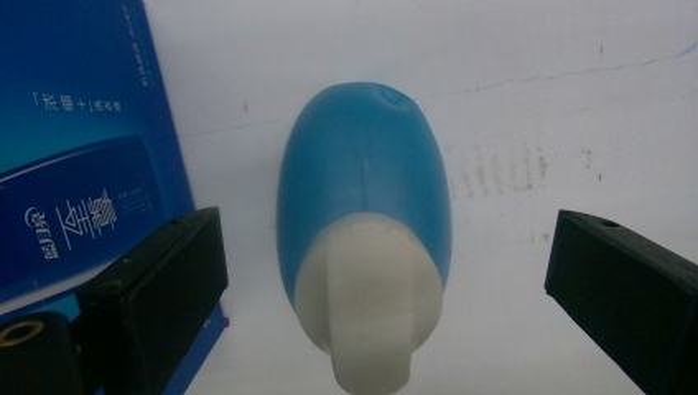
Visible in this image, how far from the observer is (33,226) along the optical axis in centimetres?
13.6

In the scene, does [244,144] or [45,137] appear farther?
[244,144]

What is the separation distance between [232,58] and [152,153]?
0.282ft

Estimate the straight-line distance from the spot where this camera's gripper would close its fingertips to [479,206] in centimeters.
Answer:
18.0

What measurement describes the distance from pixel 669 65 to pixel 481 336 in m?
0.24

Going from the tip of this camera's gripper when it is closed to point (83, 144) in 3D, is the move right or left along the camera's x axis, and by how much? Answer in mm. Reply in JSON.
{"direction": "left", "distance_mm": 135}

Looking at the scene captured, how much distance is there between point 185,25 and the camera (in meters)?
0.24

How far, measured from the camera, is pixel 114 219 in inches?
7.08

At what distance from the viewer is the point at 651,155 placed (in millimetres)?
261

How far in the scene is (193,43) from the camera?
0.811ft

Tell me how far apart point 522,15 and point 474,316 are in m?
0.23

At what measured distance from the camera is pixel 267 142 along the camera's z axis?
26.0cm

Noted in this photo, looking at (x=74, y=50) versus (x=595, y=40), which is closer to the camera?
(x=74, y=50)

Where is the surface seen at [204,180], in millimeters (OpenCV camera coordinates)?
(-108, -13, 266)

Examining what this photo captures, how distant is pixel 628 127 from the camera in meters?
0.26

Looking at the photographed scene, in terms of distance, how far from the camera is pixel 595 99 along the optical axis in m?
0.25

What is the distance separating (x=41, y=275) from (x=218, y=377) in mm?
204

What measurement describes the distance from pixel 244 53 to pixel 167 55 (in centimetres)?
5.4

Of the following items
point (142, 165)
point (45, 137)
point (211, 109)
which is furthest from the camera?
point (211, 109)

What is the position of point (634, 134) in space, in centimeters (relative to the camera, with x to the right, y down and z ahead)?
(20.8, -4.7, 25.9)

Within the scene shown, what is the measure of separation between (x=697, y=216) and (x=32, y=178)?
410mm

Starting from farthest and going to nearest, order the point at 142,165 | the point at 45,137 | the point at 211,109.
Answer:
1. the point at 211,109
2. the point at 142,165
3. the point at 45,137

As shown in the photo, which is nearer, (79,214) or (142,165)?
(79,214)

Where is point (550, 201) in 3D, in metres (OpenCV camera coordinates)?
(0.152, 0.003, 0.268)

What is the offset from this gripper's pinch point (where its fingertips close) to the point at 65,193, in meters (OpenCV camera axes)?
(-0.132, -0.009, 0.039)

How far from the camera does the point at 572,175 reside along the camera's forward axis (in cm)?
26.4

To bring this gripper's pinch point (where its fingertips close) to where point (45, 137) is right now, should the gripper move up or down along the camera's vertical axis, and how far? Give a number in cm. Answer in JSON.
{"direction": "up", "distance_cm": 3.3}
